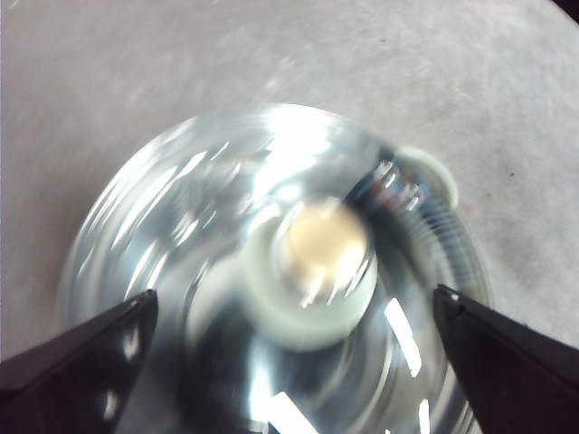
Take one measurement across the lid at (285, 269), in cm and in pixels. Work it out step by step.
True span ≈ 24.3 cm
Opposite edges: (64, 269), (479, 269)
Span in the image = 479 − 64 = 415 px
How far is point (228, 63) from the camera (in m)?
0.476
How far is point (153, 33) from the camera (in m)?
0.479
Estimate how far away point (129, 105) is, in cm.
42.6
